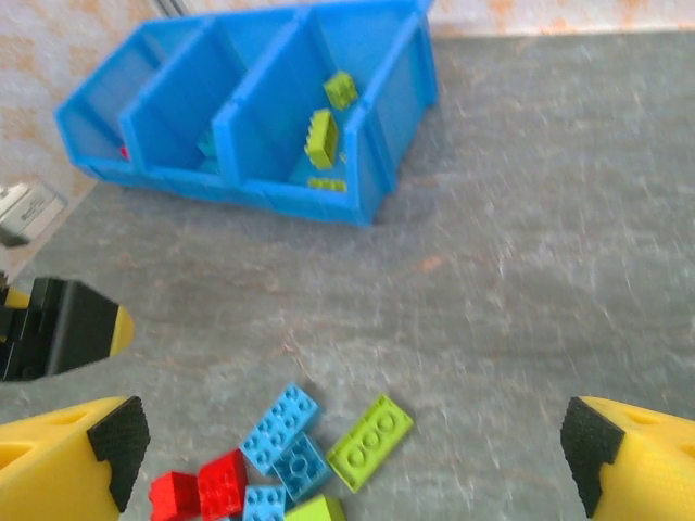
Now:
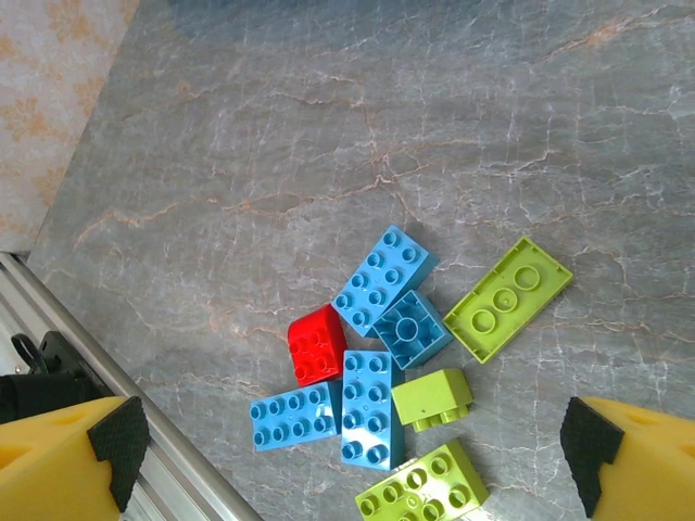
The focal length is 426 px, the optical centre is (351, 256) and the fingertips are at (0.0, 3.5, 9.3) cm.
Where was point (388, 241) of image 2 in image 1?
[288, 394]
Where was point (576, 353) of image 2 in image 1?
[418, 481]
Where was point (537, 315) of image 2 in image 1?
[392, 452]
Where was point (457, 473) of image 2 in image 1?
out of view
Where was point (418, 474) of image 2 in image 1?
out of view
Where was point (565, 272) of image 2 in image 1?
[409, 420]
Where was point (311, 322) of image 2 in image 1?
[220, 464]
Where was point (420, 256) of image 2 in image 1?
[311, 407]
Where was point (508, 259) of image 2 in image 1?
[373, 410]
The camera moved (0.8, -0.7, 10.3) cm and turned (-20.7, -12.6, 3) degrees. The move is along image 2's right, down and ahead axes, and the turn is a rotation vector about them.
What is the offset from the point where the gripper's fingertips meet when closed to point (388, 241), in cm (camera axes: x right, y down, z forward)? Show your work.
Match in image 1: (288, 394)
Lens distortion: small
Without the rotation = (288, 394) rotated by (20.7, 12.6, -3) degrees = (387, 235)
Shift in y = 235 − 241 = -6 px, too small to triangulate
Depth by eye ≈ 25.5 cm
Right of the camera = (x − centre x) × depth ÷ focal length = (388 − 351) × 25.5 ÷ 426 = 2.2 cm
Down from the camera = (y − centre y) × depth ÷ focal length = (241 − 256) × 25.5 ÷ 426 = -0.9 cm
Offset = (right, down, depth) − fingertips = (2.2, -0.9, 25.5) − (0.0, 3.5, 9.3) = (2.2, -4.4, 16.2) cm
Between the fingers? no
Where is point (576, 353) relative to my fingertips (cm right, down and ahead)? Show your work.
Match in image 1: (418, 481)
Lens distortion: small
Without the rotation = (418, 481) rotated by (20.7, 12.6, -3) degrees = (514, 311)
Shift in x = 514 − 576 = -62 px
Pixels from centre = 514 − 351 = 163 px
Depth = (focal length × move right − pixels from centre × move ahead) ÷ shift = (426 × 0.8 − 163 × 10.3) ÷ (-62) = (340.8 − 1678.9) ÷ (-62) = -1338.1 ÷ (-62) = 21.6 cm
Right of the camera = (x − centre x) × depth ÷ focal length = (576 − 351) × 21.6 ÷ 426 = 11.4 cm
Down from the camera = (y − centre y) × depth ÷ focal length = (353 − 256) × 21.6 ÷ 426 = 4.9 cm
Offset = (right, down, depth) − fingertips = (11.4, 4.9, 21.6) − (0.0, 3.5, 9.3) = (11.4, 1.4, 12.3) cm
Between the fingers? no
